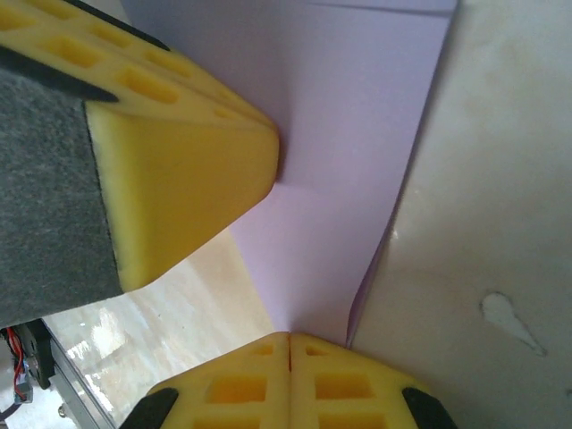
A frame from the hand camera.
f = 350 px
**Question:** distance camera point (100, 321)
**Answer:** Point (100, 321) has a depth from the camera of 19.2 cm.

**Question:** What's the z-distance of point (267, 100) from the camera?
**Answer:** Point (267, 100) sits 7.9 cm from the camera.

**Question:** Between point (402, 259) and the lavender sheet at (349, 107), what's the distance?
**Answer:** Point (402, 259) and the lavender sheet at (349, 107) sit about 3.1 cm from each other.

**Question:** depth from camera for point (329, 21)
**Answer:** Point (329, 21) has a depth from the camera of 6.5 cm.

